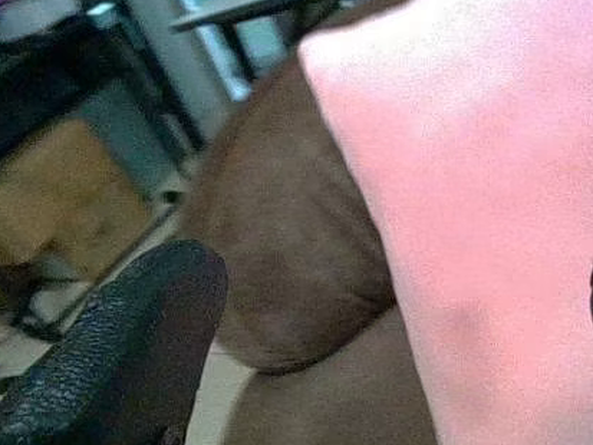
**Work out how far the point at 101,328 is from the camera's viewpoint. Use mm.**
71 millimeters.

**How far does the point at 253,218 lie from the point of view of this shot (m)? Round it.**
0.66 meters.

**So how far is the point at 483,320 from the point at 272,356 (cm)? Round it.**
51 centimeters.

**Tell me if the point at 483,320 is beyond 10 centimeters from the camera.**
Yes.

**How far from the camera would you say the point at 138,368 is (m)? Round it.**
0.07 meters.

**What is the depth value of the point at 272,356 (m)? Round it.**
0.70 meters.

